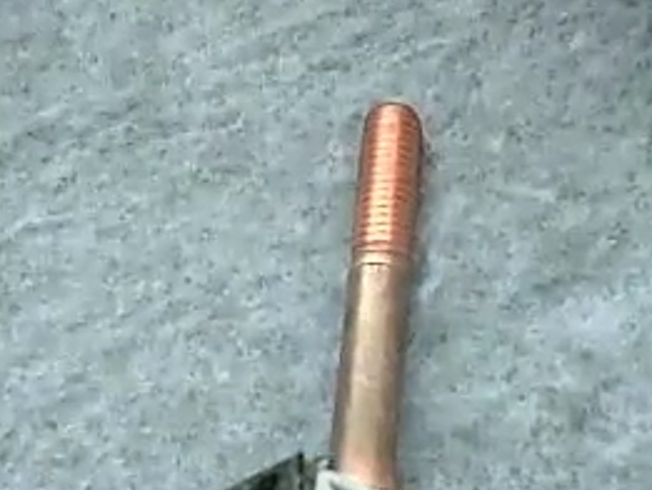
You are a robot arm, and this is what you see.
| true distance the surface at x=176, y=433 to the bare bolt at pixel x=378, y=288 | 4.1 centimeters |
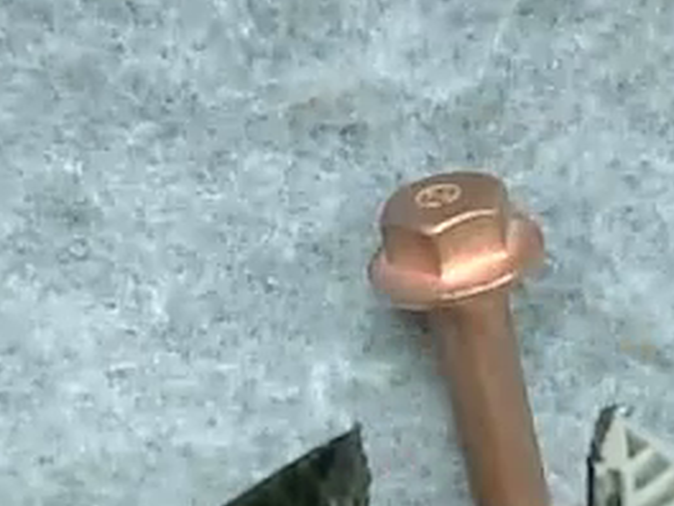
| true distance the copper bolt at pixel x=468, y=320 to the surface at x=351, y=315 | 1.9 centimeters |
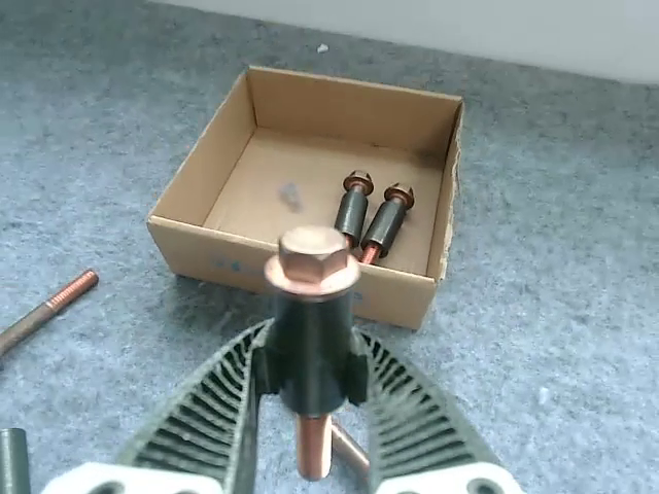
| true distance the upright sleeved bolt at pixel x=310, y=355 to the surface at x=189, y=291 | 19.2 centimeters |
